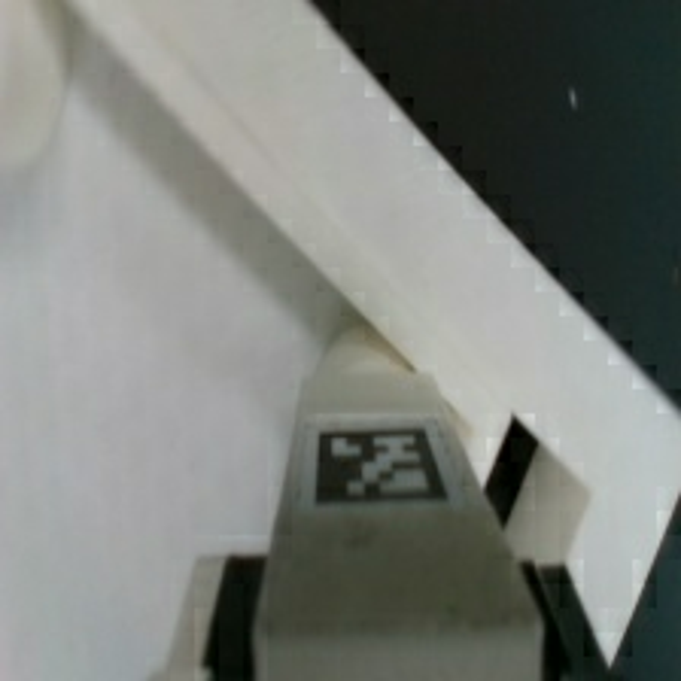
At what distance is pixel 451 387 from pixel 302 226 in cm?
4.2

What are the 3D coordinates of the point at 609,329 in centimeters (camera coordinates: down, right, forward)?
(-0.1, 7.8, 14.3)

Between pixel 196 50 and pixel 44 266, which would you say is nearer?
pixel 196 50

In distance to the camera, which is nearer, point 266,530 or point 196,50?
point 196,50

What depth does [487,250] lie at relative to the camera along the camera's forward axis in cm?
11.1

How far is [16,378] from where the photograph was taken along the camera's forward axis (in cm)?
14.3

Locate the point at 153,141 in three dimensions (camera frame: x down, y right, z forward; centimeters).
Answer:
(-3.0, -5.3, 13.4)

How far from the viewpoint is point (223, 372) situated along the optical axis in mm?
143

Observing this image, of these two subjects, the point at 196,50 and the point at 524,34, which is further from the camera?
the point at 524,34

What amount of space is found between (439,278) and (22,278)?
0.387ft

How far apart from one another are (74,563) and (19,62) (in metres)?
0.085

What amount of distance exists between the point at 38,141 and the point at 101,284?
0.026 metres

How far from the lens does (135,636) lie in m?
0.153

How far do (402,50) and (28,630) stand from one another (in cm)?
15.3

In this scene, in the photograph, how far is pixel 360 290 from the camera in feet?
0.371

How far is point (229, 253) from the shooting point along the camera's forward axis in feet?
0.453

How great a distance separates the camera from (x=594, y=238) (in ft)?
0.457

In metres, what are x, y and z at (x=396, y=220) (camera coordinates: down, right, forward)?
(-0.015, 0.012, 0.111)

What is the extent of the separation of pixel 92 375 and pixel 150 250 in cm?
2.8

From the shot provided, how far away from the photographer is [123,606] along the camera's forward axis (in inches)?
5.99

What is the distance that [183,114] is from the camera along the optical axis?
0.108 metres
